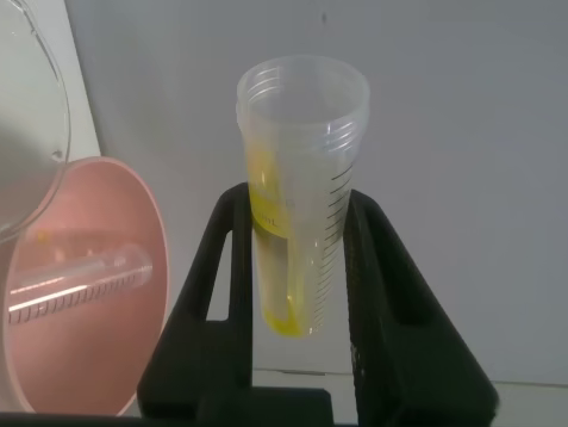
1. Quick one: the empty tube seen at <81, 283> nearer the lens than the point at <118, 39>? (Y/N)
Y.
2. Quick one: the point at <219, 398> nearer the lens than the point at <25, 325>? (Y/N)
Y.
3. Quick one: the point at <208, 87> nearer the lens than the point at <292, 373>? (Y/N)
Y.
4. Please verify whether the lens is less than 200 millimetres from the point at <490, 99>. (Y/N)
N.
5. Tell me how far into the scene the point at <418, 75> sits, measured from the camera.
279 millimetres.
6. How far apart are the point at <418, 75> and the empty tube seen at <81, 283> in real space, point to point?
267 millimetres.
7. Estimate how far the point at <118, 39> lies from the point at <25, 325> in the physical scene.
211 millimetres.
